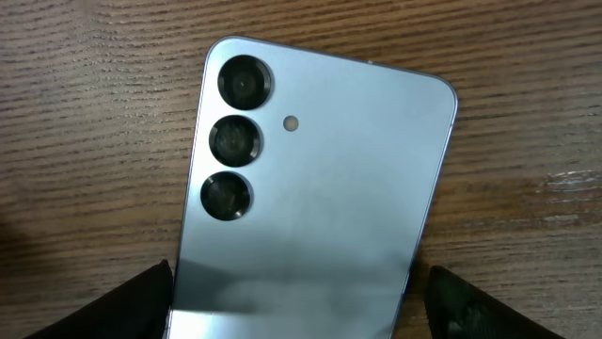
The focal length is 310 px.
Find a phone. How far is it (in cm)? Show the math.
Location: (323, 131)
Edges: (188, 185), (424, 220)
Size in pixels = √((424 - 188)² + (220 - 185)²) = 239 px
Actual size ≈ 7.1 cm
Depth = focal length · actual size / size in pixels = 310 · 7.1 / 239 = 9.2 cm
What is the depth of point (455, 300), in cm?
7.7
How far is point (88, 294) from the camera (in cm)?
10.5
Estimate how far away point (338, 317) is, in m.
0.097
